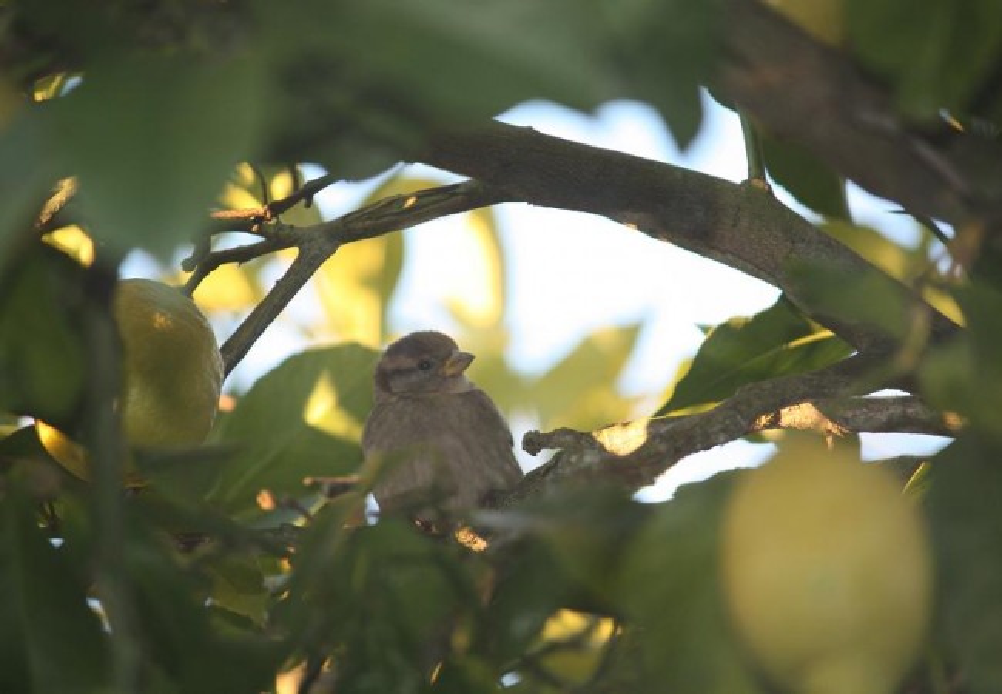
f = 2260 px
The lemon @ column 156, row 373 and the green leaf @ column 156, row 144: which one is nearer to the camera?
the green leaf
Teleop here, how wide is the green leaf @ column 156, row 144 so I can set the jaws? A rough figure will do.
0.05 m
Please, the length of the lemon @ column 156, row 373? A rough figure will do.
0.09 m
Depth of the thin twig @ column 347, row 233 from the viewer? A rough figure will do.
1.21 m
